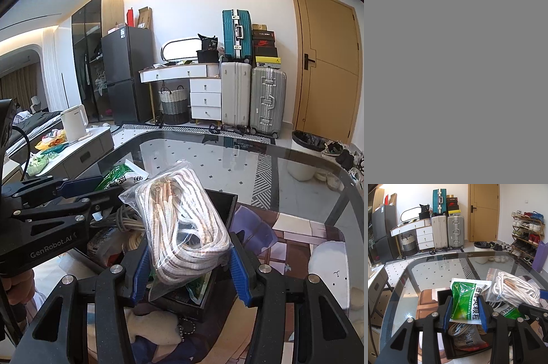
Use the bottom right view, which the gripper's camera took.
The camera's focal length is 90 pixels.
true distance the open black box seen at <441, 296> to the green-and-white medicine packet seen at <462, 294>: 5.0 cm
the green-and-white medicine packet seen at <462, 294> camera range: 12.1 cm
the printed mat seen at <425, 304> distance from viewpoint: 21.0 cm
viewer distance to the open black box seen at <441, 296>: 15.3 cm
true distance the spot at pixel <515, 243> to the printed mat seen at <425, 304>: 185.3 cm
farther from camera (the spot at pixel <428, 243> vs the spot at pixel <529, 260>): The spot at pixel <428, 243>
